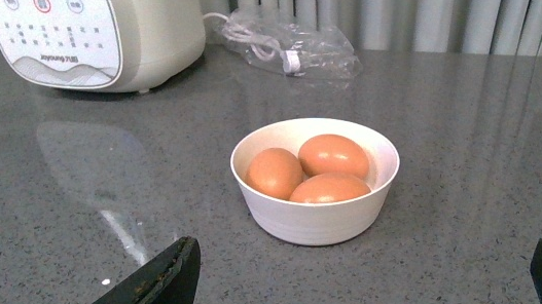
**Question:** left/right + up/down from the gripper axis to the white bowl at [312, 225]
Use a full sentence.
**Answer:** The alignment correction needed for the white bowl at [312, 225] in gripper coordinates is 0.017 meters left and 0.095 meters down.

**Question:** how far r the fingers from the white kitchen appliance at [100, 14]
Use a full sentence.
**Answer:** From the fingertips, the distance to the white kitchen appliance at [100, 14] comes to 0.439 meters.

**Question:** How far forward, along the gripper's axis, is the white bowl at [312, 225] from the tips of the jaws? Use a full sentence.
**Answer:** The gripper's remaining advance to be level with the white bowl at [312, 225] is 0.126 meters.

